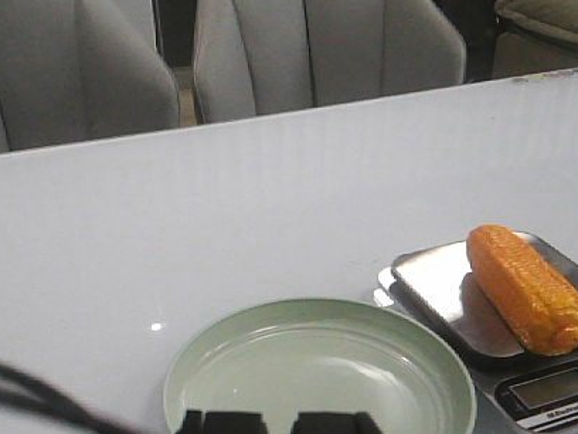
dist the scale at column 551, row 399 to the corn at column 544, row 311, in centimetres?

approximately 5.6 centimetres

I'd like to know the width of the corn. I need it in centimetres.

approximately 4.7 centimetres

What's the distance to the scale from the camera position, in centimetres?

approximately 44.1 centimetres

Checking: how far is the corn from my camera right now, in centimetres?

approximately 43.9 centimetres

